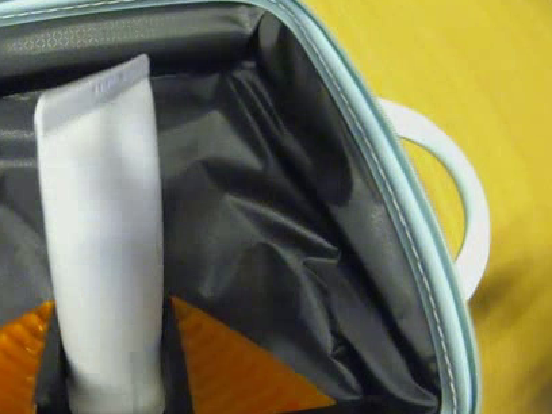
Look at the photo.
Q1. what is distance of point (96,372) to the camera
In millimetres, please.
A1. About 105 millimetres from the camera.

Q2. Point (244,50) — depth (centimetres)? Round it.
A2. I'd say 24 centimetres.

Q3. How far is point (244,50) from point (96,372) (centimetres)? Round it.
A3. Just about 21 centimetres.

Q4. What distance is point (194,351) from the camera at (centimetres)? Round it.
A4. I'd say 11 centimetres.

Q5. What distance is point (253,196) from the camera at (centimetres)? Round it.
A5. Maybe 24 centimetres.

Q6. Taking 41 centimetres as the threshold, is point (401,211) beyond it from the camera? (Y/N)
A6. N

